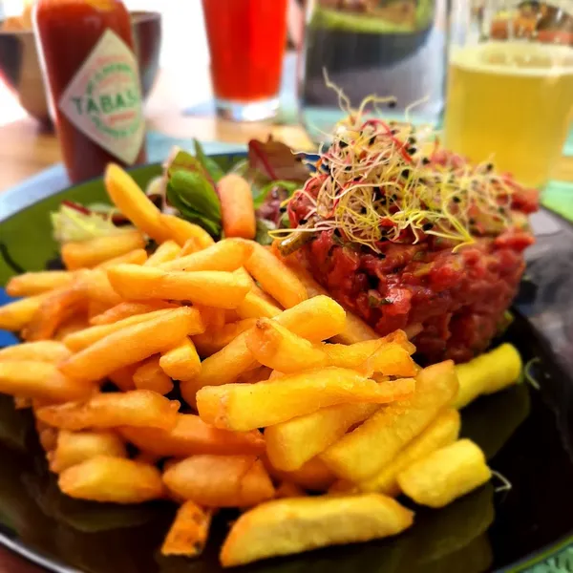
**Could you tell me how long the tabasco bottle label is in the real world?**
It's 0.054 metres long.

**0.096 metres of clearance, enough for the steak tartare? Return a boolean.**
true

**How much length does the golden french fry at (292, 397) have?**
Roughly 0.056 metres.

**Work out how far the green salad leaf at (81, 224) is from the camera's viewpoint.**
About 0.334 metres.

**Before I do anything, I need to know how wide the tabasco bottle label is.**
Roughly 0.034 metres.

**the golden french fry at (292, 397) vs the tabasco bottle label, which is further away**
It's the tabasco bottle label.

**For the log: distance between the tabasco bottle label at (108, 98) and the golden french fry at (292, 397)?**
Roughly 0.198 metres in a straight line.

